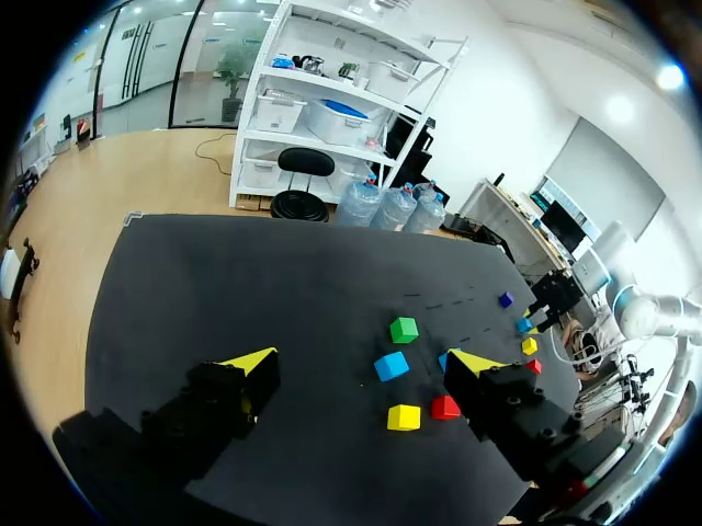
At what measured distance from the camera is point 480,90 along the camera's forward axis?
1.604m

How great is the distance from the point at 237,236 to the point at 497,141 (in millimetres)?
2898

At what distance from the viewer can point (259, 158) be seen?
55.05 inches

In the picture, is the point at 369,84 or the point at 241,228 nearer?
the point at 241,228

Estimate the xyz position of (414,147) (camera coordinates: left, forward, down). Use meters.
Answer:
(-0.436, 1.694, -1.001)

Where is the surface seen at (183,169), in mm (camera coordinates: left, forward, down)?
(1587, 1466, -883)

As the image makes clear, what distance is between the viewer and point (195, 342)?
0.704ft

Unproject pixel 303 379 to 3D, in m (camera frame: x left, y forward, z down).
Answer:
(0.070, 0.249, 0.135)

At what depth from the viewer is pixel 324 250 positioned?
41.2cm

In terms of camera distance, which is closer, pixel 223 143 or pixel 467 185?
pixel 223 143

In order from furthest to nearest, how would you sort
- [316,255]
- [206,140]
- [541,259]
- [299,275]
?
[541,259] > [206,140] > [316,255] > [299,275]

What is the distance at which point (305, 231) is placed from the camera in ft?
1.391

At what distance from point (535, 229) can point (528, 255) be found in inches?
28.80

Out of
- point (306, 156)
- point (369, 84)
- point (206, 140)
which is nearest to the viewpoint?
point (306, 156)

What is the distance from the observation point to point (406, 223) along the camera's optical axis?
181.2cm

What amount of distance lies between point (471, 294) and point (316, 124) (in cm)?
138.9

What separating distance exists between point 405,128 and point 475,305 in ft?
5.534

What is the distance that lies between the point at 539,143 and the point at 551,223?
1153 mm

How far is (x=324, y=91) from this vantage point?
1327 mm

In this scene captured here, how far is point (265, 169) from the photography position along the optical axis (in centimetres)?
133.9

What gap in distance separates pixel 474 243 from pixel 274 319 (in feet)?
2.267

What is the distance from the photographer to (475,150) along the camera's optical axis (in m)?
2.160
